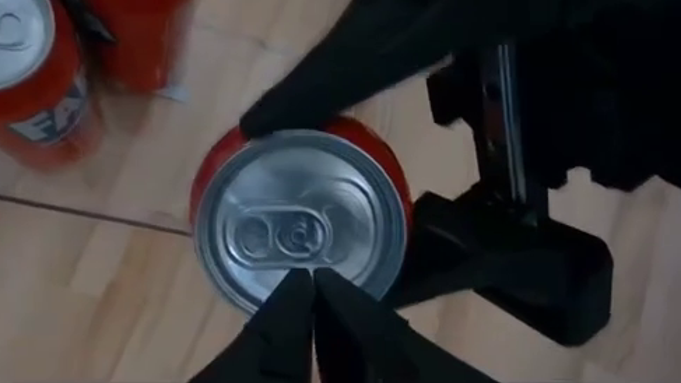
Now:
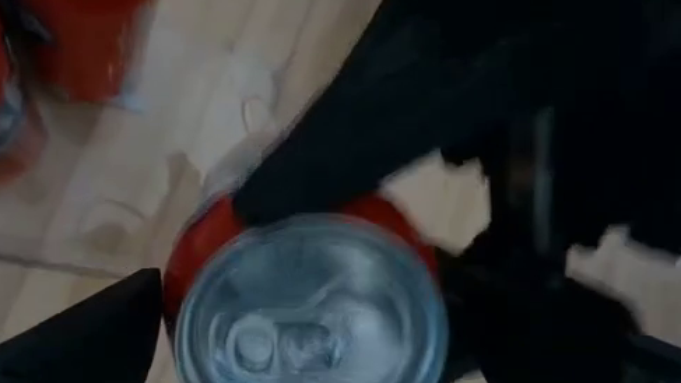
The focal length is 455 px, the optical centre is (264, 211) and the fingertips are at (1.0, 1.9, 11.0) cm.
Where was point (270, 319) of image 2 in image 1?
[267, 212]
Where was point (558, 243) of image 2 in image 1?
[534, 192]
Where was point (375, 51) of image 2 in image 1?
[362, 8]
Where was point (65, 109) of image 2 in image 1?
[120, 104]
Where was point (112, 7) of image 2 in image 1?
[157, 8]
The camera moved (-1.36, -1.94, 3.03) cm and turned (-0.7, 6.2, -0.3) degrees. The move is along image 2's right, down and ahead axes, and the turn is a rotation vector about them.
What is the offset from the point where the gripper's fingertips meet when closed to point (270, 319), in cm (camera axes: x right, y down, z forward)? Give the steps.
In image 1: (267, 212)
Lens distortion: small
Corrected for the turn = (267, 212) rotated by (0.7, -6.2, 0.3) degrees = (218, 206)
Disparity in y = 206 - 319 = -113 px
Pixels from centre = 206 - 211 = -5 px
Depth = (focal length × move down - pixels from centre × move ahead) / disparity = (455 × (-1.94) - (-5) × 3.03) / (-113) = (-882.7 - (-15.15)) / (-113) = -867.55 / (-113) = 7.7 cm
Right of the camera = (x - centre x) × depth / focal length = (270 - 264) × 7.7 / 455 = 0.1 cm
Down from the camera = (y - centre y) × depth / focal length = (319 - 211) × 7.7 / 455 = 1.8 cm
Offset = (right, down, depth) - fingertips = (0.1, 1.8, 7.7) - (1.0, 1.9, 11.0) = (-0.9, -0.1, -3.3) cm
Would closing now pinch that exact spot? maybe
